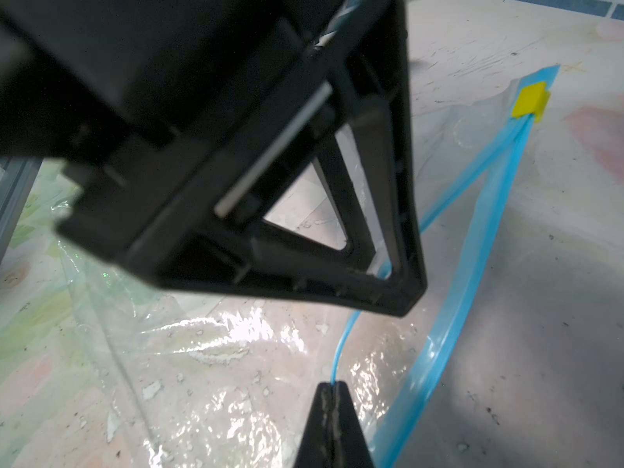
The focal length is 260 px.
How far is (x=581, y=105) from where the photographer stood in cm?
22.4

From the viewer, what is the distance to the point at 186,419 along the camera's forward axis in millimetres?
149

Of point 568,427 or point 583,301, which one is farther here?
point 583,301

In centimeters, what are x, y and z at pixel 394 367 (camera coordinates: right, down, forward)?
(4.5, 6.8, 13.7)

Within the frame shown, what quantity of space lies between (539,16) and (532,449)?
473 mm

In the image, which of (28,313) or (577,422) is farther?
(28,313)

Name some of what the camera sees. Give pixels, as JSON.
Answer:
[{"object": "yellow slider", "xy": [530, 100]}]

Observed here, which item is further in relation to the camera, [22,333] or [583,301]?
[22,333]

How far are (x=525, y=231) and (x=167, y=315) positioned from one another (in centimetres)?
25.3

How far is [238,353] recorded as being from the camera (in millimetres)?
164

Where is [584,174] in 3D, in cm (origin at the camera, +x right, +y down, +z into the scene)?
(19.8, -4.1, 18.1)

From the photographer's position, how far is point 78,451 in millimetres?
154

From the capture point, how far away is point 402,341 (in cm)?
14.4

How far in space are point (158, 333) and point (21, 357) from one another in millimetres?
109

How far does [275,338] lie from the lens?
164 millimetres

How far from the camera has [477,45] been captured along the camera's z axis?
1.083 ft

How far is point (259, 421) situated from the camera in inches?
5.47

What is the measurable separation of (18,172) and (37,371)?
33.9 centimetres
